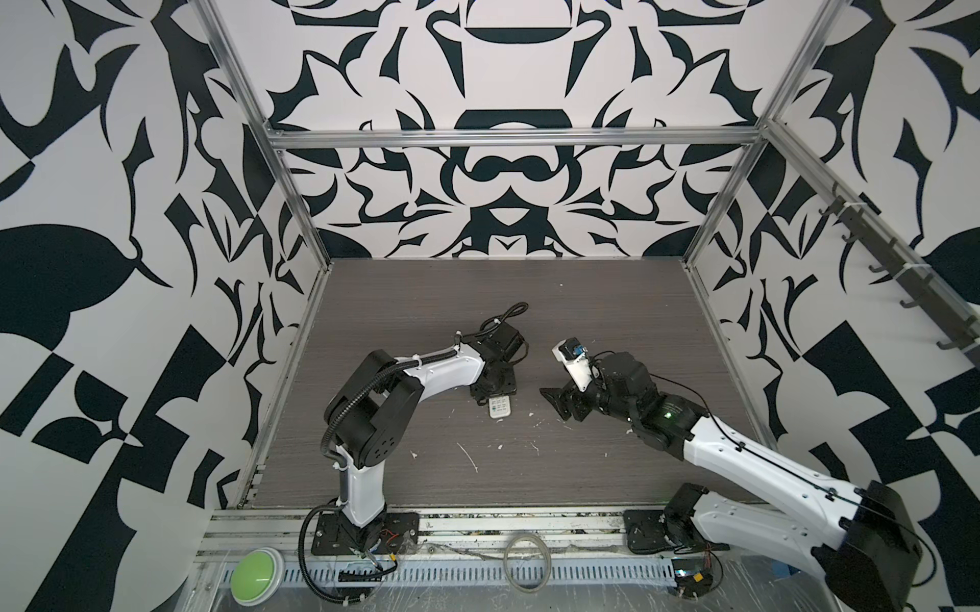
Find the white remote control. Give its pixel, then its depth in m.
(499, 408), 0.897 m
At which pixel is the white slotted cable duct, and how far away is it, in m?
(409, 575), 0.713 m
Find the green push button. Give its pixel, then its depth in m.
(258, 575), 0.715 m
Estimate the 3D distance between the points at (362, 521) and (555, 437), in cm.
43.7
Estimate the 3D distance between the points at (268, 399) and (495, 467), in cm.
60.1
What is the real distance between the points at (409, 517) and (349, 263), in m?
0.782
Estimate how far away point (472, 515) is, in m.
0.782
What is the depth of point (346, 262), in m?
1.240
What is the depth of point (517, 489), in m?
0.811
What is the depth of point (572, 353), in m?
0.674
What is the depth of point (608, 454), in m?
0.853
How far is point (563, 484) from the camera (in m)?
0.812
